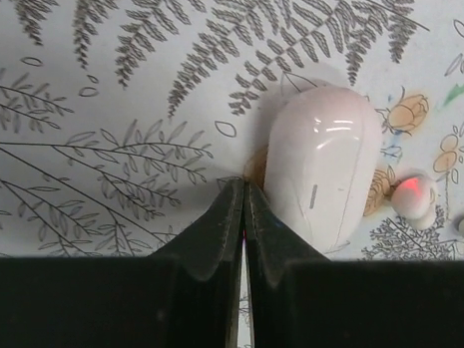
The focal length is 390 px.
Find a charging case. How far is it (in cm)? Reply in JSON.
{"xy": [324, 150], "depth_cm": 12.8}
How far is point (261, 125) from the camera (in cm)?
14.2
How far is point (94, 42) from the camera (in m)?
0.112
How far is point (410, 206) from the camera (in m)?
0.169
